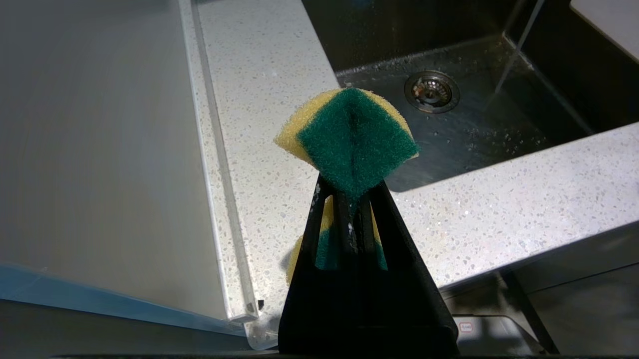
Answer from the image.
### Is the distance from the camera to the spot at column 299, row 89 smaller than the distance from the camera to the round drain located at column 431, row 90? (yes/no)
yes

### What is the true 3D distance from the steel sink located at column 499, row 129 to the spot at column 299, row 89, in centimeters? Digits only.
45.6

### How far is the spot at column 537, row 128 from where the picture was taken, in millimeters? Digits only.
647

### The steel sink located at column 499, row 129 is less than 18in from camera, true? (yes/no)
no

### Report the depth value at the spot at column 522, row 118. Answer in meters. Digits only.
0.661

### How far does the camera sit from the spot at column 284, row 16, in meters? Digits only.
0.481

